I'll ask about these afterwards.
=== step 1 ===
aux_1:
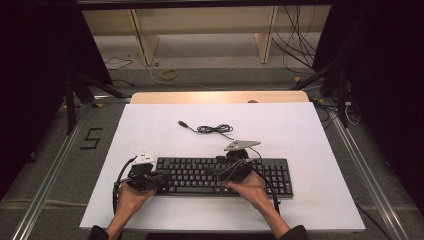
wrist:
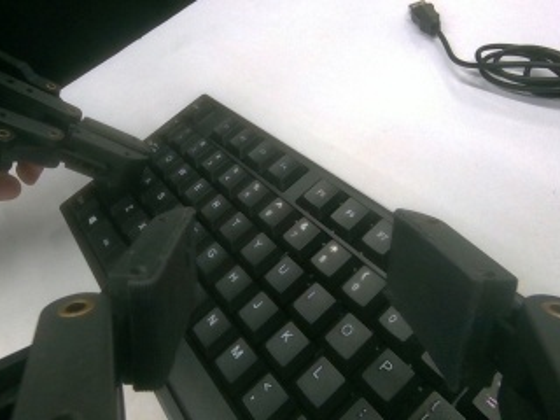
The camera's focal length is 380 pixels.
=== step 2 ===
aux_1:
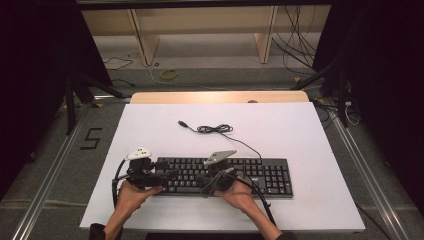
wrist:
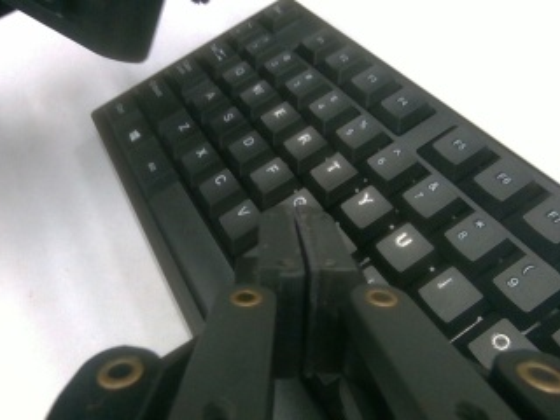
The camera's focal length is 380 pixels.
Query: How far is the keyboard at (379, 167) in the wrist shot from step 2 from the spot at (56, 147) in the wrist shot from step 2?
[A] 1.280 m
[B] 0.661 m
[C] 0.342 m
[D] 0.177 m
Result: [D]
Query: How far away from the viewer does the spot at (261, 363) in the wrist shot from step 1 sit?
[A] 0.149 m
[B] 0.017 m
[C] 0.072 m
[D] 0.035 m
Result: [A]
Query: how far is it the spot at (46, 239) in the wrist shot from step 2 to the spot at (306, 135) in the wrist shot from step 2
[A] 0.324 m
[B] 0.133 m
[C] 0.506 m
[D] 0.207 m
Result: [B]
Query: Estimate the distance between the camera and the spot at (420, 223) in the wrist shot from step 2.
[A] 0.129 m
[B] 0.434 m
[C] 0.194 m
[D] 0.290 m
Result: [A]
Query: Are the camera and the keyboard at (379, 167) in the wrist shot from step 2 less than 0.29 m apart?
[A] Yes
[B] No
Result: [A]
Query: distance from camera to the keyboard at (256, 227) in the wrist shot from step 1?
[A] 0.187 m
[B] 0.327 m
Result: [A]
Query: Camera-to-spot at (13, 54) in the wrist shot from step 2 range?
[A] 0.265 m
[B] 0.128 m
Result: [A]
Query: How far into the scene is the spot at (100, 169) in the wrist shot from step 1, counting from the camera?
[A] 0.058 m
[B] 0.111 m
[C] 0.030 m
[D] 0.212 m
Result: [D]
